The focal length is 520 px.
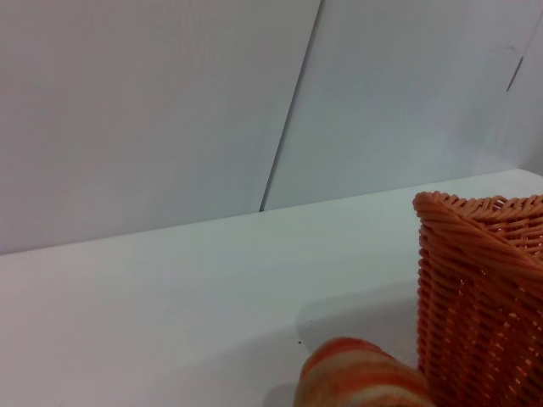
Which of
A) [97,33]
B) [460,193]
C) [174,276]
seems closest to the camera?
[97,33]

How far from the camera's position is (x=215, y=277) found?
0.31 m

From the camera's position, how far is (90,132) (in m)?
0.28

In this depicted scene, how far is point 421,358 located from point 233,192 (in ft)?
0.59

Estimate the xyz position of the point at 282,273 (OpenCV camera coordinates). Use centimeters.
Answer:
(1.1, 4.4, 33.4)

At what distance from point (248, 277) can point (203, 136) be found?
0.309 ft

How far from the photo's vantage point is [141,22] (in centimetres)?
26.4

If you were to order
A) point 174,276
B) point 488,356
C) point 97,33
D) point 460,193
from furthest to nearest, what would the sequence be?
point 460,193, point 174,276, point 97,33, point 488,356

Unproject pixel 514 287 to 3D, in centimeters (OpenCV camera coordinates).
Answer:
(9.2, 3.0, 19.2)

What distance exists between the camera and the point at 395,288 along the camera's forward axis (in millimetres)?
356

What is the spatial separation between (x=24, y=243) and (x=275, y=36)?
193 mm

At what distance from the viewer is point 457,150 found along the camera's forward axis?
24.37 inches

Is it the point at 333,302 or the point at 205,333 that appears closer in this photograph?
the point at 205,333

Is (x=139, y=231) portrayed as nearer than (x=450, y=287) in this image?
No

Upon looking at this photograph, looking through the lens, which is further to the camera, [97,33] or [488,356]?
[97,33]

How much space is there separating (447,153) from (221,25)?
39.0 cm

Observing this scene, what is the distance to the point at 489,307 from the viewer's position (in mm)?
206

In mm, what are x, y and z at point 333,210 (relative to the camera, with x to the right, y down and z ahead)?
(60, 4, 457)

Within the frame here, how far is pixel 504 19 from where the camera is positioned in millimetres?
533

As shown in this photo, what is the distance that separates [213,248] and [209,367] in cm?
11.3

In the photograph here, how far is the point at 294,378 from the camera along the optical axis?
24.6 centimetres

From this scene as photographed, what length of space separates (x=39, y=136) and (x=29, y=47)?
1.75 inches

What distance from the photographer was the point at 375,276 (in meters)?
0.36
